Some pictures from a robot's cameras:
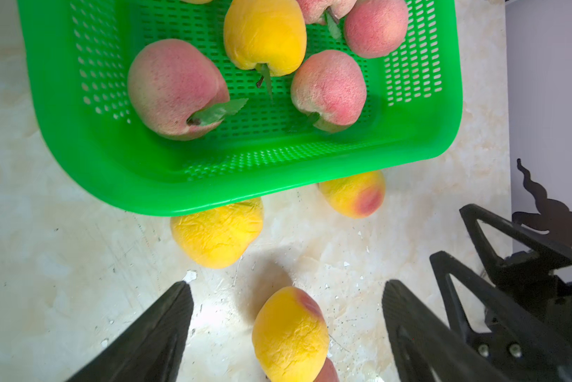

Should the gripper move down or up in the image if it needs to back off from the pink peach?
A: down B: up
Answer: A
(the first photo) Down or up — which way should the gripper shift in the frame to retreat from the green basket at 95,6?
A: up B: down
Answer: B
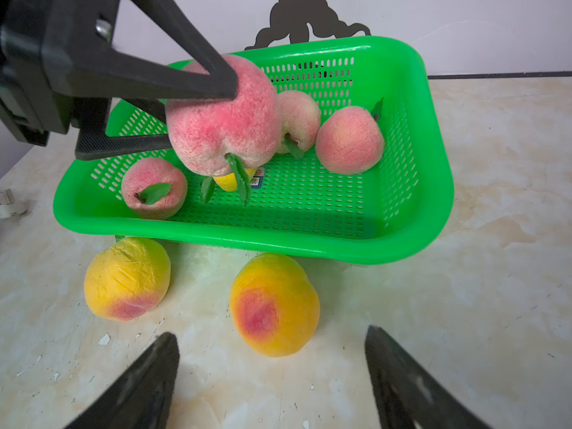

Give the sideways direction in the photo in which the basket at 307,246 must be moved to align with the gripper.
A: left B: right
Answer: A
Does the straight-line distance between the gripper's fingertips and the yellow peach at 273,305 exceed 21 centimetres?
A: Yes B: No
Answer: B
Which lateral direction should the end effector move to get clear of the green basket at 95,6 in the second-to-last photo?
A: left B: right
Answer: B
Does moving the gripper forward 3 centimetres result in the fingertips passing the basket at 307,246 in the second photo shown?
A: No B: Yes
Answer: A
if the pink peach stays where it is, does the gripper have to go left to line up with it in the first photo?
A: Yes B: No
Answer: A
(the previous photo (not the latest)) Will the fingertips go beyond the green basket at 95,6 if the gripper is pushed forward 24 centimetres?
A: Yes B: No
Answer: A
